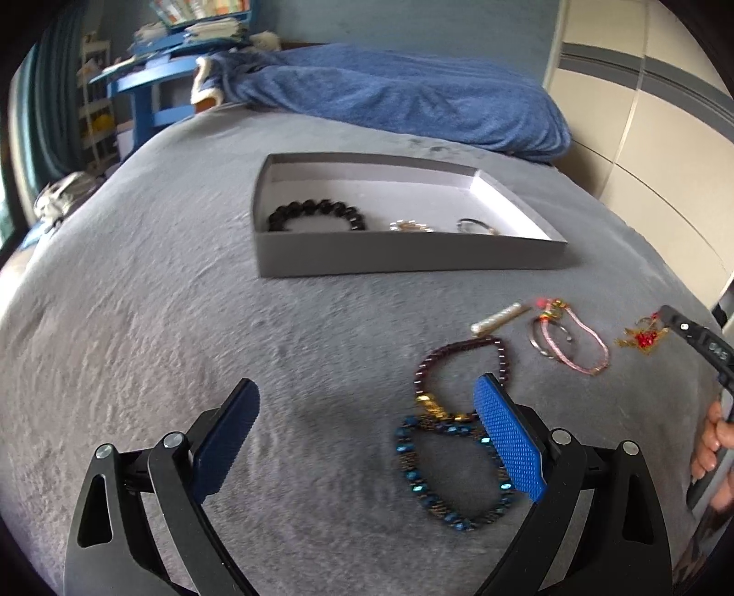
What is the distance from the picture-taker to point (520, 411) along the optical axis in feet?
0.263

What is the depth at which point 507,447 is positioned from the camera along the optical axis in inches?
3.00

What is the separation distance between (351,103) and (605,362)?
0.921m

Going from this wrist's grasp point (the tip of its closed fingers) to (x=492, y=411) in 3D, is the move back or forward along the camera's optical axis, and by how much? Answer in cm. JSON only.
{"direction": "back", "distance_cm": 3.8}

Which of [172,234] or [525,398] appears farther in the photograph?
[172,234]

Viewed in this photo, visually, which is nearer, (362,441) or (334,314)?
(362,441)

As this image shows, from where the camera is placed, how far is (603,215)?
54.9 centimetres

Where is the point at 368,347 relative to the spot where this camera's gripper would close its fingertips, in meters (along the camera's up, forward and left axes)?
(0.010, 0.026, -0.001)

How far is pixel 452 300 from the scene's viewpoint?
195 mm

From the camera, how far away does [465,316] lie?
0.186m

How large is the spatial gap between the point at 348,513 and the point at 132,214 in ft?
1.072

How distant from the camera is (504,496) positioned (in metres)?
0.098

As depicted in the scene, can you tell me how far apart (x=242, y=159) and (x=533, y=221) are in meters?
0.408

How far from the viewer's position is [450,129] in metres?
0.780

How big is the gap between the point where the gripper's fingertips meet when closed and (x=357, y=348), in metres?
0.027

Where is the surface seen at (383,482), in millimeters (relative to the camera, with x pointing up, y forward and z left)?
(-77, 104, -7)

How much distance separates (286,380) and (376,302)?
0.255 feet

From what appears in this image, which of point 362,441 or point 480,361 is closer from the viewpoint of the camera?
point 362,441

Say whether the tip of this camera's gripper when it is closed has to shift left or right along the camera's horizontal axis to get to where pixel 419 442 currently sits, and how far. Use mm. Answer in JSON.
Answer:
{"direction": "right", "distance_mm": 25}

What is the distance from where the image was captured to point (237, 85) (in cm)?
63.5

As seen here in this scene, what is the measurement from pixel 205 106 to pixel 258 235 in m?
0.909

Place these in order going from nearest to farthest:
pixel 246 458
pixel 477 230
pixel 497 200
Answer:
pixel 246 458, pixel 477 230, pixel 497 200

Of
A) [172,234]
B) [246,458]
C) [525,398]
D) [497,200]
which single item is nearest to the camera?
[246,458]

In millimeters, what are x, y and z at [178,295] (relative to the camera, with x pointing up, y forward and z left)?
(5, 159, 126)

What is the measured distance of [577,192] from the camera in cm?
65.6

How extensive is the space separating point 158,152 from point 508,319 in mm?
568

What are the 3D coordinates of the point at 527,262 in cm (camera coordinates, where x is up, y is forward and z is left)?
(3.8, 23.5, -15.2)
